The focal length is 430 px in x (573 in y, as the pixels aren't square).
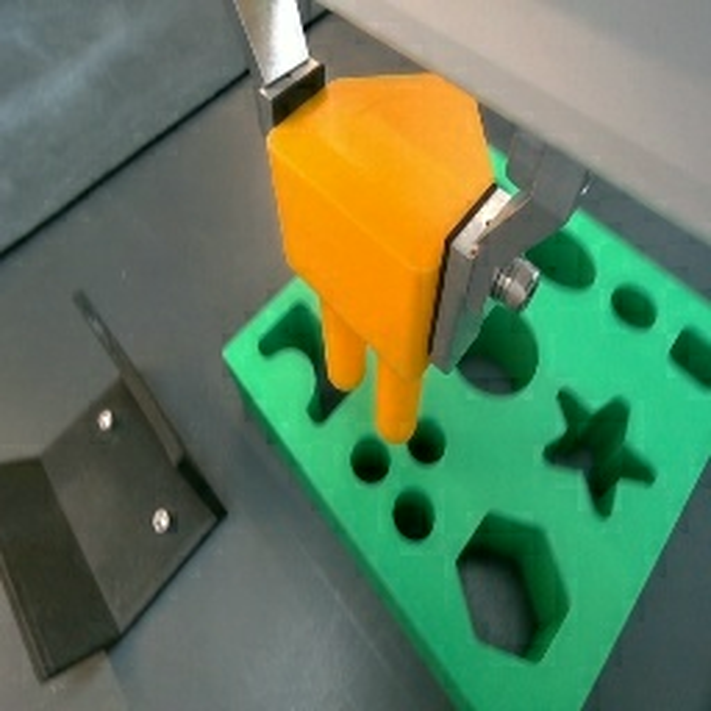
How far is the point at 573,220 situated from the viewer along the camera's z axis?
0.293 m

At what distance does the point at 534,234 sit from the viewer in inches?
3.76

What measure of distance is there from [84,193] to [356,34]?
315mm

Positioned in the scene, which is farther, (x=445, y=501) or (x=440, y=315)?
(x=445, y=501)

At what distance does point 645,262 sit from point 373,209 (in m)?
0.246

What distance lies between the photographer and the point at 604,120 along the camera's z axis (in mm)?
64

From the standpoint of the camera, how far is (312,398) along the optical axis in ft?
0.832

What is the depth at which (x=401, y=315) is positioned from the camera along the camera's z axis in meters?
0.119

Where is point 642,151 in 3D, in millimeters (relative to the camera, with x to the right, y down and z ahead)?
(43, -22, 62)

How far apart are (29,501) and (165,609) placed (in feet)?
0.334

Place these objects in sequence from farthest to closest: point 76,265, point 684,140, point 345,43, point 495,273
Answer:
point 345,43, point 76,265, point 495,273, point 684,140

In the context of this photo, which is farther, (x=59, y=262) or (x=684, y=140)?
(x=59, y=262)

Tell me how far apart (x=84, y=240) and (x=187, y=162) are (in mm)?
107

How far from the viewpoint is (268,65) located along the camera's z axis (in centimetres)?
12.8

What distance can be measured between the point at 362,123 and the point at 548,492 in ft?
0.561

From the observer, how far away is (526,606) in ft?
0.806

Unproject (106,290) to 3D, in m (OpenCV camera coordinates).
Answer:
(-0.201, -0.041, 0.359)

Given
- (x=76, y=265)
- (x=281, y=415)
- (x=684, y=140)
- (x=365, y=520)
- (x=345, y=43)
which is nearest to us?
(x=684, y=140)

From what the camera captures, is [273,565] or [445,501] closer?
[445,501]

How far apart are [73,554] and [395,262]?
25.9cm

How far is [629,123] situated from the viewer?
62 millimetres

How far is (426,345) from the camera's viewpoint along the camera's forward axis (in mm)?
127

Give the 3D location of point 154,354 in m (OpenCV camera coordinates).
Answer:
(-0.148, -0.001, 0.330)
